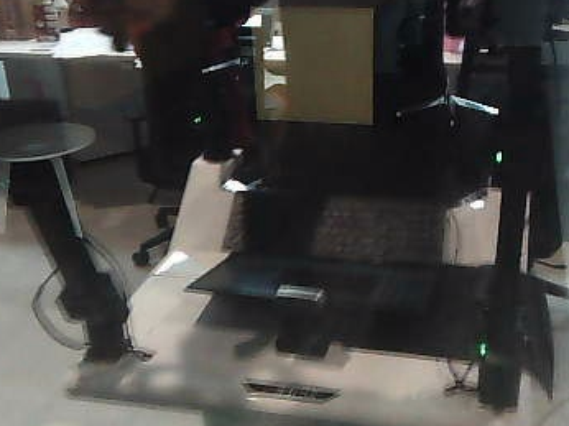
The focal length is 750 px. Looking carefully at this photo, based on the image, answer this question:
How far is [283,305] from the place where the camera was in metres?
1.165

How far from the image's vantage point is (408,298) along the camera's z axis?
124.9cm

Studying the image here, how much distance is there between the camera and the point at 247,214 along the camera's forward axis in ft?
4.972

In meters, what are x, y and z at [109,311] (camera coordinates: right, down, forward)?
(-0.272, 0.154, 1.184)

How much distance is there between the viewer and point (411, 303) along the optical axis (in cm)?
123.8

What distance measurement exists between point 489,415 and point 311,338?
30.6cm

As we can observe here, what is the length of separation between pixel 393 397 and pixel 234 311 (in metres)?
0.350

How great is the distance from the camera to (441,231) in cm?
143.2

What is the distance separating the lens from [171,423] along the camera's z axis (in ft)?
3.644

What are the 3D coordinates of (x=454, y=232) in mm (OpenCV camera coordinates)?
(330, 38, 1433)

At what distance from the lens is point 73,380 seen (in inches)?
46.67

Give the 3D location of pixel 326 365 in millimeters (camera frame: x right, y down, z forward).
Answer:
(66, 240, 1169)

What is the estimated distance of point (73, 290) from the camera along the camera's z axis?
3.780 ft

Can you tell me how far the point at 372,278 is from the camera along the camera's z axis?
1.324 metres
